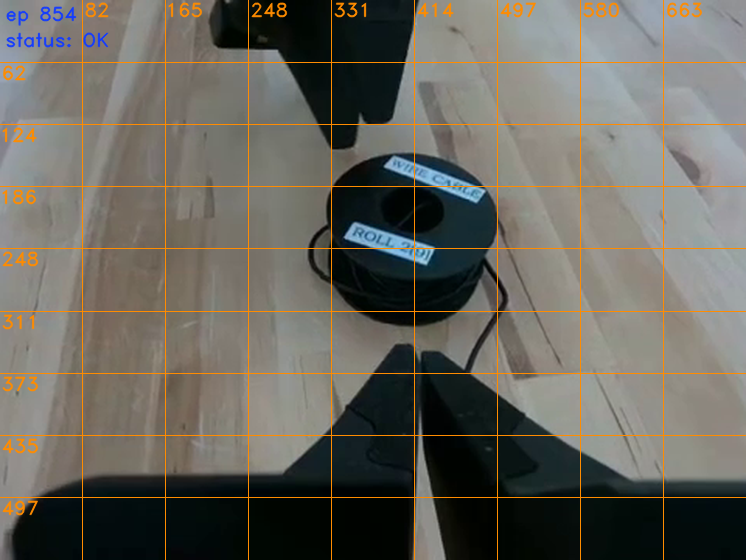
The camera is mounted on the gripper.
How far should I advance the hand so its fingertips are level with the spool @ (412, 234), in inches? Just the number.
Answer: 3.6
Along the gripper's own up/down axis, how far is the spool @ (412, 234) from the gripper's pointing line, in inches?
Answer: up 0.2
